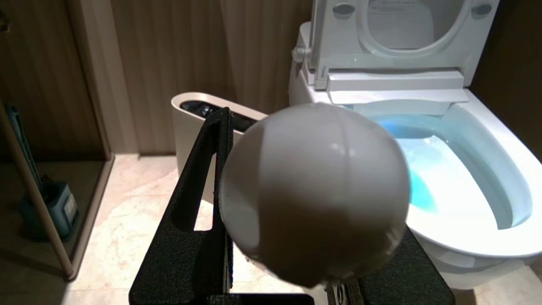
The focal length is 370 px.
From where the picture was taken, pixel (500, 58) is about 109 centimetres away.
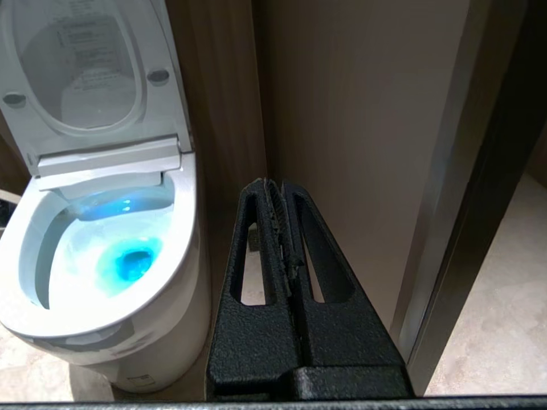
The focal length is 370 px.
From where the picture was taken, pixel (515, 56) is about 17 centimetres away.
